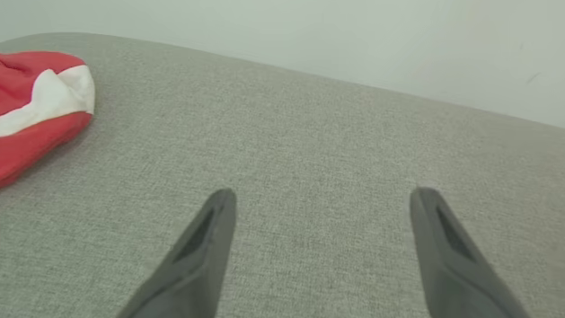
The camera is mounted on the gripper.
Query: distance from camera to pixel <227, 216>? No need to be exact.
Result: 10 cm.
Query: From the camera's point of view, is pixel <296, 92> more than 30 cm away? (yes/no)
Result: Yes.
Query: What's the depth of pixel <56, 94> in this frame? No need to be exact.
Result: 27 cm.
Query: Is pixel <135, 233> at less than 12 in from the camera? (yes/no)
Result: Yes.
